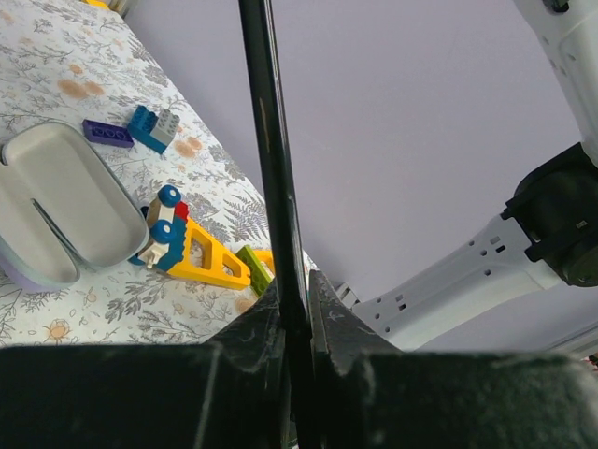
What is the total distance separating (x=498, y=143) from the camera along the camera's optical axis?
623 mm

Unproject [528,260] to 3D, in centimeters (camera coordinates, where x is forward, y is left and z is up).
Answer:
(32.1, -18.7, -2.9)

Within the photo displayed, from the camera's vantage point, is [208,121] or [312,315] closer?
[312,315]

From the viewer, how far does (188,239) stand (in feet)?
1.704

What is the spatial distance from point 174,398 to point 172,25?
2.995 feet

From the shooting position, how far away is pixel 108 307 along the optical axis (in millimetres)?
416

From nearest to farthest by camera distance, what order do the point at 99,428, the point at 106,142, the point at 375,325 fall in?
1. the point at 99,428
2. the point at 375,325
3. the point at 106,142

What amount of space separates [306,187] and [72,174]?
41.5 centimetres

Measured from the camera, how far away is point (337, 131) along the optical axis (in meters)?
0.720

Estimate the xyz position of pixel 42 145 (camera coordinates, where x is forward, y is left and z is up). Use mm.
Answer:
(451, 286, 88)

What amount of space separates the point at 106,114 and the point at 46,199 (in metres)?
0.221

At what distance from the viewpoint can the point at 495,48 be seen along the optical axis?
23.39 inches

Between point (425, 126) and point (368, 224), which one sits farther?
point (368, 224)

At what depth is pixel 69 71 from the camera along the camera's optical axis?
0.604 meters

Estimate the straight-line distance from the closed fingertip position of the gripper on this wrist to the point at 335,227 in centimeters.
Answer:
62.1

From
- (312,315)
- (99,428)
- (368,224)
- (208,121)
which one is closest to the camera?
(99,428)

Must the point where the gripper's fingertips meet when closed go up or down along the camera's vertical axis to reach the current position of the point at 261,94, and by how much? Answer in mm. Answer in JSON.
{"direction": "up", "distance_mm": 47}

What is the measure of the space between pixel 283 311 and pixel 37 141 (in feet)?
1.538

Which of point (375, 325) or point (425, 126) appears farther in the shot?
point (425, 126)

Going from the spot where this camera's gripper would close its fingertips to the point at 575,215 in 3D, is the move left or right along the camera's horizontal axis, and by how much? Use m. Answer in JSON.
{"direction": "right", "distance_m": 0.211}

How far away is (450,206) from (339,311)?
62.6cm

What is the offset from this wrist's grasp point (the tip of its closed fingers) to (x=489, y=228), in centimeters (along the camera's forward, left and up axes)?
(20.6, -16.9, 1.7)

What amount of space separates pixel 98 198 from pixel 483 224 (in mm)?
570

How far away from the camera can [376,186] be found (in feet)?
2.351

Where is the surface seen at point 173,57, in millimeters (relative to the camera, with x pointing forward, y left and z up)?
(824, 255, 340)

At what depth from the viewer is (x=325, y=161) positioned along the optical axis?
2.436 feet

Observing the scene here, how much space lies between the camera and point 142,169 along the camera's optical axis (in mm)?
584
